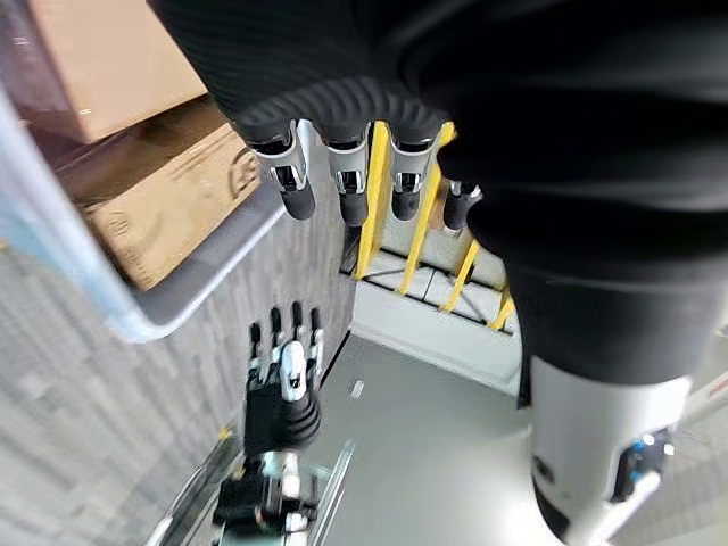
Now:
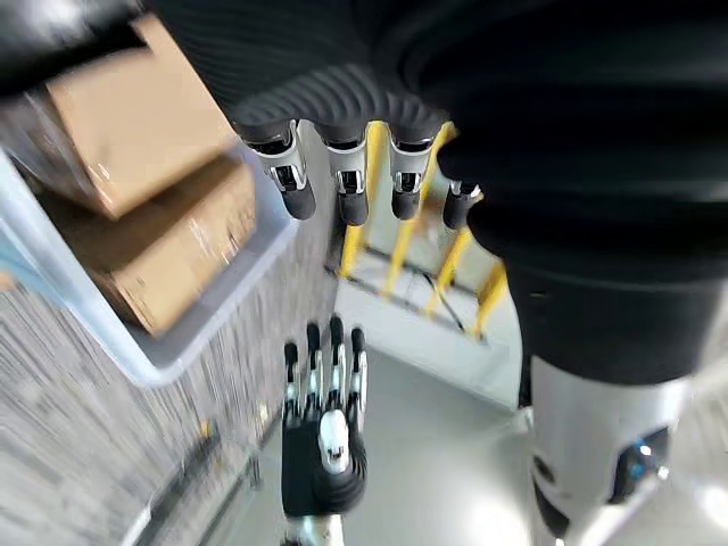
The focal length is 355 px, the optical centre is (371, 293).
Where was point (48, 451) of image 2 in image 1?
[58, 450]
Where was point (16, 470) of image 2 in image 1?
[24, 470]
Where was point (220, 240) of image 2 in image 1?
[219, 189]
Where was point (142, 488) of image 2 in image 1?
[162, 495]
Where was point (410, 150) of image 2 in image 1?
on the gripper
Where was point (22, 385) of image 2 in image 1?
[26, 376]
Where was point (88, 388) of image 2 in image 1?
[98, 383]
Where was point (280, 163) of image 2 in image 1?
on the gripper
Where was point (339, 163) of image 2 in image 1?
on the gripper
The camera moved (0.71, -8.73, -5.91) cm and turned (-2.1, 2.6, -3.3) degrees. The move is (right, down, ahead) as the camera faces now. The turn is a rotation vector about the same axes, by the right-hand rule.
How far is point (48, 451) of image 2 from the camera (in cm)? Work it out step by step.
Same point in image 1: (58, 450)
Lens distortion: small
Corrected for the turn = (58, 450) rotated by (2.1, -2.6, 3.3) degrees = (25, 422)
Parallax in y = 422 - 451 = -29 px
Pixels from centre = 422 - 293 = 129 px
Depth = (focal length × move down - pixels from centre × move ahead) / parallax = (355 × (-8.73) - 129 × (-5.91)) / (-29) = (-3099.15 - (-762.39)) / (-29) = -2336.76 / (-29) = 80.6 cm
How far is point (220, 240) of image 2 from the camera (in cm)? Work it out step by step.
Same point in image 1: (219, 189)
Lens distortion: small
Corrected for the turn = (219, 189) rotated by (2.1, -2.6, 3.3) degrees = (204, 163)
Parallax in y = 163 - 240 = -77 px
Pixels from centre = 163 - 293 = -130 px
Depth = (focal length × move down - pixels from centre × move ahead) / parallax = (355 × (-8.73) - (-130) × (-5.91)) / (-77) = (-3099.15 - 768.3) / (-77) = -3867.45 / (-77) = 50.2 cm
